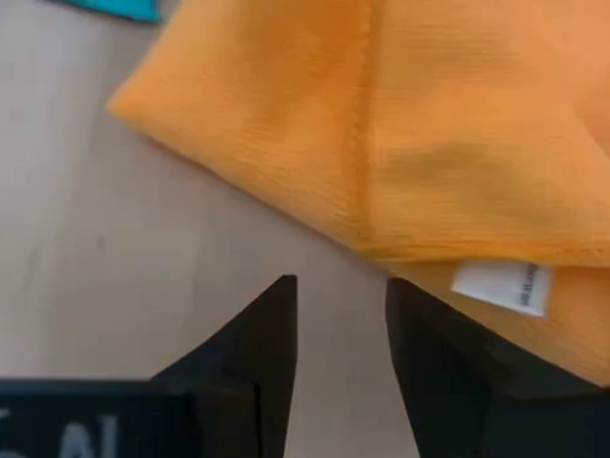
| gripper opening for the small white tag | 1.2 cm. |
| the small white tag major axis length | 2.5 cm. |
